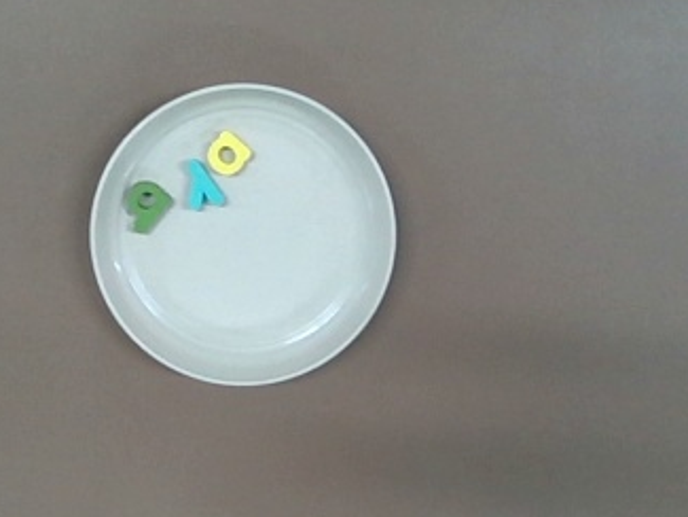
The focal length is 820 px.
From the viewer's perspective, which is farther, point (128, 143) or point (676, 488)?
point (676, 488)

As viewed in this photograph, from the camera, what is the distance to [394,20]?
1.767 ft

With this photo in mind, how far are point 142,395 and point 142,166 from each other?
16.2 centimetres

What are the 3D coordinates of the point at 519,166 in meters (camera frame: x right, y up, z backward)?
(0.116, 0.061, -0.567)

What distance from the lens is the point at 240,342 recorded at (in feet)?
1.839

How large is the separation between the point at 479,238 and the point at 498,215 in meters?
0.020

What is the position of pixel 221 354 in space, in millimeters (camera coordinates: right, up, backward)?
(-85, -66, -557)

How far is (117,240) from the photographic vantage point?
0.532 metres

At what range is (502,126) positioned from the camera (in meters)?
0.561

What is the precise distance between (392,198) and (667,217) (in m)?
0.191

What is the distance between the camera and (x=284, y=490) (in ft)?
1.955

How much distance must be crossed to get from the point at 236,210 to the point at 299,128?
68mm

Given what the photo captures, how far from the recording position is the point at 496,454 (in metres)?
0.609

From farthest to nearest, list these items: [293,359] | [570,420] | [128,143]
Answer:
1. [570,420]
2. [293,359]
3. [128,143]

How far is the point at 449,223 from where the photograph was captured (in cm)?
57.0

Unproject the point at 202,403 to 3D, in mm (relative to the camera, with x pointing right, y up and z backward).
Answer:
(-102, -104, -575)

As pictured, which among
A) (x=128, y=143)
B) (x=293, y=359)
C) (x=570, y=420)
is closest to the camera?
(x=128, y=143)

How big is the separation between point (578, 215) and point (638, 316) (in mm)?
88

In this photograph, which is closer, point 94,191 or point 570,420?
point 94,191

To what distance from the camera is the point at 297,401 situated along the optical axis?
0.583 m

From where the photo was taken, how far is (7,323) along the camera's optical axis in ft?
1.793

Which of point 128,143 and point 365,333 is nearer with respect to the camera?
point 128,143
